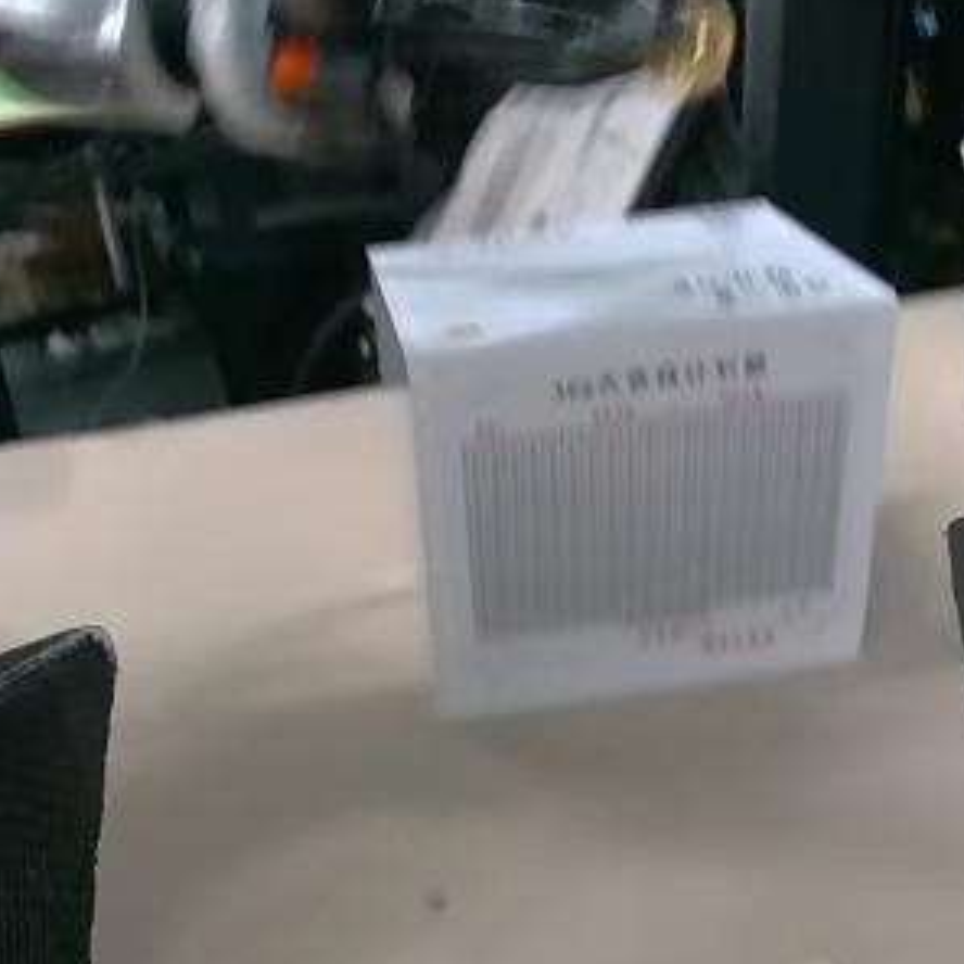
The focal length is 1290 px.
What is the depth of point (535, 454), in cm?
42.4
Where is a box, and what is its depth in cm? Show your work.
Position in the image: (649, 395)
Edge pixels: (419, 483), (884, 421)
Size in the image = sqrt((884 - 419)^2 + (483 - 421)^2) = 469 px
True size ≈ 15.4 cm
Distance = focal length * true size / size in the image = 1290 * 15.4 / 469 = 42.4 cm
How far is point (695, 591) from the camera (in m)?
0.446
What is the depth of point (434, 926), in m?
0.383
